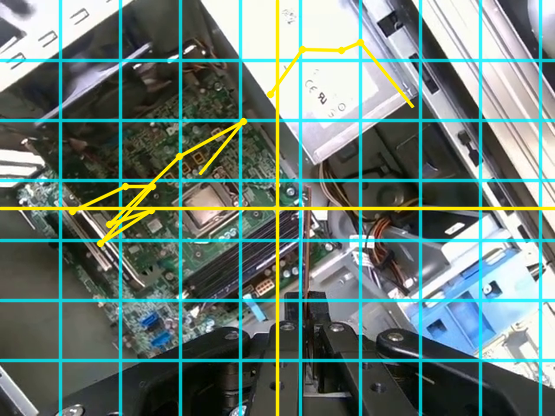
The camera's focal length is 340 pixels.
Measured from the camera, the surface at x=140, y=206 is thirty-six centimetres away.
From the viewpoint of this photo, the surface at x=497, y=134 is twenty-one centimetres away.
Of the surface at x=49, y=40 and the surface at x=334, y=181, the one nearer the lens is the surface at x=49, y=40.
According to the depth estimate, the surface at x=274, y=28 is twenty-one centimetres from the camera.
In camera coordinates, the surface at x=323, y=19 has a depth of twenty-one centimetres.
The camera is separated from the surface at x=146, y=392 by eight centimetres.
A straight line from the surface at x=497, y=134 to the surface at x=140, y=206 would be thirty-two centimetres long.
